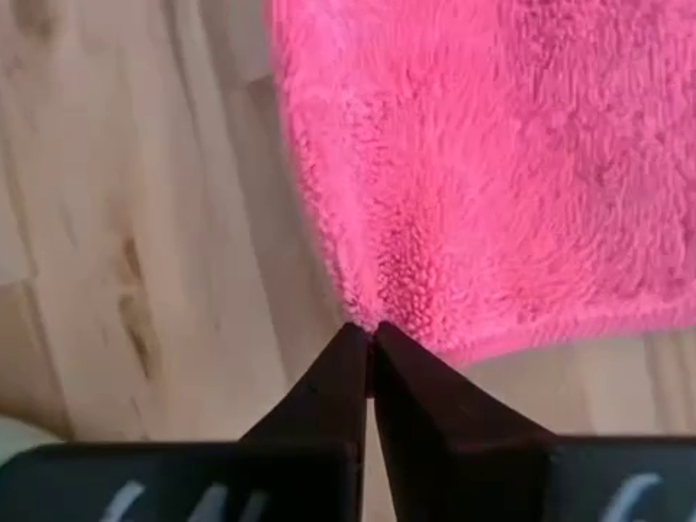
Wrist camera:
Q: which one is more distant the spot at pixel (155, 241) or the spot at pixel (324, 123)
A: the spot at pixel (155, 241)
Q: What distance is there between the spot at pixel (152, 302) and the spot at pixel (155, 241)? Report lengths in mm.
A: 22 millimetres
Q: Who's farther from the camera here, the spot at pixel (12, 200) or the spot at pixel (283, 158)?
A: the spot at pixel (12, 200)
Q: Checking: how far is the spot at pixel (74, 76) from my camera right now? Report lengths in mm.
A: 168 millimetres
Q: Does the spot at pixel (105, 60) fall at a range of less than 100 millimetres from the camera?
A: nope
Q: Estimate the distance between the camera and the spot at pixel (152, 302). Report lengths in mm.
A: 164 millimetres
